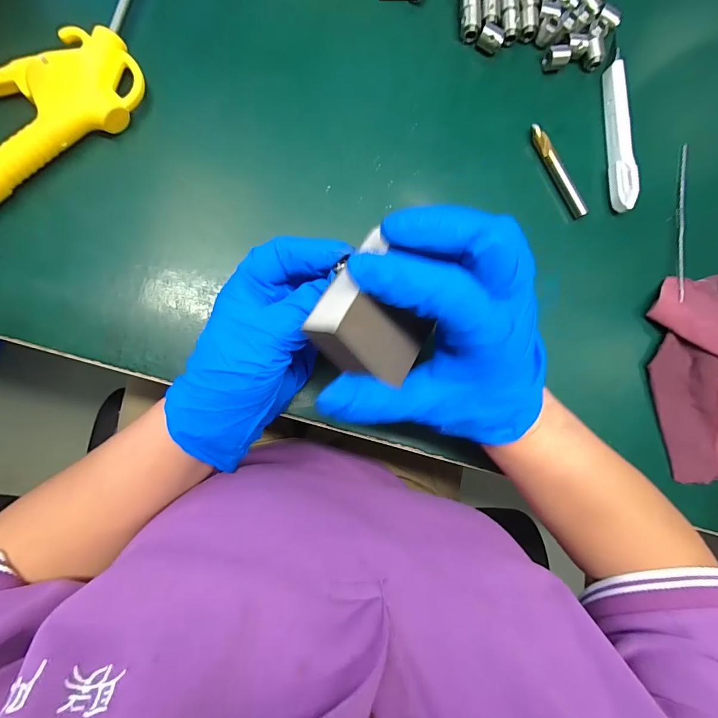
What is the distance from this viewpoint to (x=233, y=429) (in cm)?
21.9

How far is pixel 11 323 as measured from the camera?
0.239 metres

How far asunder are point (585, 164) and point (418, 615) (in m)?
0.354

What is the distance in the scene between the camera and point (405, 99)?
0.983 ft

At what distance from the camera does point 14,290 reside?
9.58 inches

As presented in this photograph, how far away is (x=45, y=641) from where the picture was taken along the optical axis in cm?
14.5

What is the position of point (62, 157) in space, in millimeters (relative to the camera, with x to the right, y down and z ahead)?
(-193, -131, 248)

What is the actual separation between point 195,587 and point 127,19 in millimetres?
350

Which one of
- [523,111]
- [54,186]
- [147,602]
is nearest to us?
[147,602]

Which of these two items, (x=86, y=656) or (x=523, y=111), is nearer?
(x=86, y=656)

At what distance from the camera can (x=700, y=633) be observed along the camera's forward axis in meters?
0.212

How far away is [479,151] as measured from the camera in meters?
0.302

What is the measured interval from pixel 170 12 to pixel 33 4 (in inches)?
3.94

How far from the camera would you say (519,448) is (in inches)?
8.66

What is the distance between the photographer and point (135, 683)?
13.8cm

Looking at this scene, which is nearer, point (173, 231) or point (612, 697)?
point (612, 697)

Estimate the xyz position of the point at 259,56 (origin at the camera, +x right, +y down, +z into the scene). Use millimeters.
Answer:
(-74, -224, 281)

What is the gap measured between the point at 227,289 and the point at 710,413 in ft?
1.242

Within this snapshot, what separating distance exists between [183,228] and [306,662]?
0.877 feet

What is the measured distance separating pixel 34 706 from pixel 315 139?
1.080ft

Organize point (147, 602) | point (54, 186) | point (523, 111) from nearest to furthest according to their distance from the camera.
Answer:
point (147, 602) → point (54, 186) → point (523, 111)

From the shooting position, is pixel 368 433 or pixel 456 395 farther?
pixel 368 433

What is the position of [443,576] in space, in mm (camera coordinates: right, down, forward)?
(47, 120, 209)
